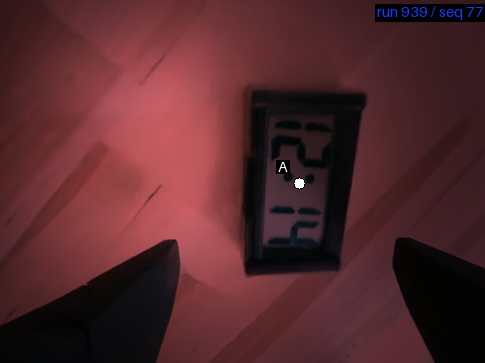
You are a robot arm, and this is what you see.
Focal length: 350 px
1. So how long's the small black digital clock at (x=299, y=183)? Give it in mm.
about 59 mm
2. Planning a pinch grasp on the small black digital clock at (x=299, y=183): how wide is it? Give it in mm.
about 34 mm
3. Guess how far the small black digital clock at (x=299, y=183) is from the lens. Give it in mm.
about 110 mm
